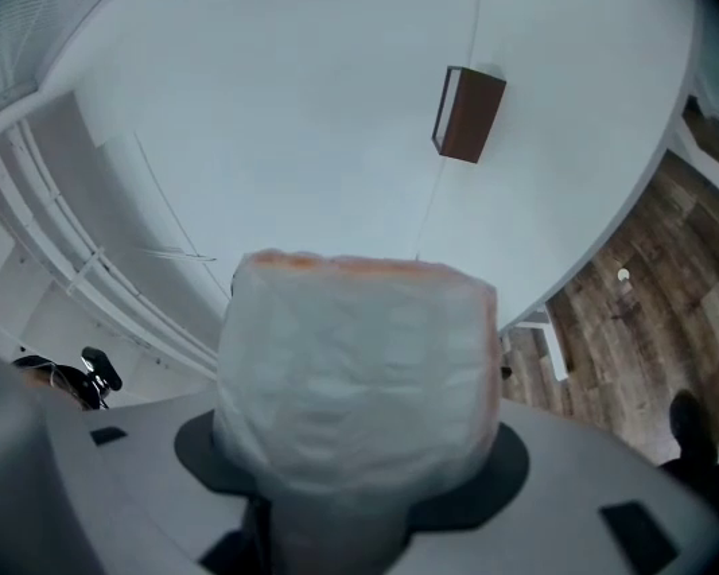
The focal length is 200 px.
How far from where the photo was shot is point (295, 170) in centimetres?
73.2

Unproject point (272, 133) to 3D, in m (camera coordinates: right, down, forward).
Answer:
(-0.318, -0.579, 0.610)

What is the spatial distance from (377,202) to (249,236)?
72.9cm

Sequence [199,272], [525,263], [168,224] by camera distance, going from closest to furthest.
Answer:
[525,263], [168,224], [199,272]

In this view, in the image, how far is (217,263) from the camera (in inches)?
48.78

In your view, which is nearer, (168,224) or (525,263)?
(525,263)

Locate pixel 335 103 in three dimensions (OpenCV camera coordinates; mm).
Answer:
(-67, -606, 523)

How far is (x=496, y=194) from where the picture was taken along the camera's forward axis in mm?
369

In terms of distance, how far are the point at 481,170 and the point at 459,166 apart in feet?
0.485

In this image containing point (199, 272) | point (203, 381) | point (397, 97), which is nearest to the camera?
point (397, 97)

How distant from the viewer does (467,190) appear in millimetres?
499

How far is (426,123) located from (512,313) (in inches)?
25.40

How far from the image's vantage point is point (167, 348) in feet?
4.713

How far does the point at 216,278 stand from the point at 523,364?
225.2cm

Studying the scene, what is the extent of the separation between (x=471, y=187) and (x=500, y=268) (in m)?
0.265

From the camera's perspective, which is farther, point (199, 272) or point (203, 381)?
point (203, 381)

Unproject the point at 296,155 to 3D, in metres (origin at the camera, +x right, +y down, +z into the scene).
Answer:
(-0.238, -0.516, 0.683)

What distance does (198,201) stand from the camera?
0.847 meters

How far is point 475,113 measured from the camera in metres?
0.340

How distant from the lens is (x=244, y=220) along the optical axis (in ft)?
3.095

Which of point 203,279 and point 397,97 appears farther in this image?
point 203,279

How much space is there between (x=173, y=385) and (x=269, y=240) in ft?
8.985

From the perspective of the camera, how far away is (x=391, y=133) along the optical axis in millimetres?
602
